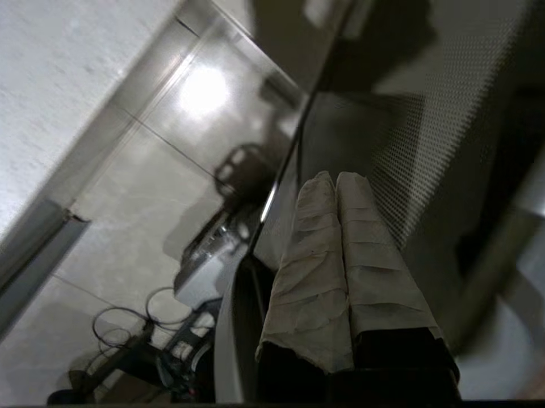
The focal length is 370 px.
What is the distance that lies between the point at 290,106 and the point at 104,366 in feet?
3.546

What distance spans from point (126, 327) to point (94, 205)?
1.511 ft

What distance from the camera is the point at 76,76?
1.055 ft

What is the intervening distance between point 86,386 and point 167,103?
1010 mm

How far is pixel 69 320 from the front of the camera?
1279 mm

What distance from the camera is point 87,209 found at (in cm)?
116.1

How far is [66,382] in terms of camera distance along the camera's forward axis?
54.03 inches

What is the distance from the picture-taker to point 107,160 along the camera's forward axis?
3.665 feet

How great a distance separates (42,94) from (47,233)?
2.633ft

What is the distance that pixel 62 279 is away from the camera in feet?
4.015

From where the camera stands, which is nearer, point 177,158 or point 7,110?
point 7,110

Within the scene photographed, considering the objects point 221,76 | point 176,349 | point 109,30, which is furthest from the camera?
point 221,76

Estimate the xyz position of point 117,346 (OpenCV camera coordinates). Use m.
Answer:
(-0.550, 0.511, 1.342)

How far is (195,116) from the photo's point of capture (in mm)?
1118

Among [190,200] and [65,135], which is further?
[190,200]

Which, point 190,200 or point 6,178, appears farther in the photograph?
point 190,200

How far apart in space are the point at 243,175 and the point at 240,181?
0.066 ft

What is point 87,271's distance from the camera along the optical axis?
1.226 meters

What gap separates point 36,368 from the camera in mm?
1327

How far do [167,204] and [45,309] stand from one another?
54.2cm

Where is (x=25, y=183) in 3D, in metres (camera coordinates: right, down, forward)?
(-0.219, -0.018, 0.341)

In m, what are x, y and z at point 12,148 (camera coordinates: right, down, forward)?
(-0.223, -0.048, 0.331)

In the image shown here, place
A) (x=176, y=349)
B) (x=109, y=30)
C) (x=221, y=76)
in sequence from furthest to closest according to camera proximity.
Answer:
1. (x=221, y=76)
2. (x=176, y=349)
3. (x=109, y=30)
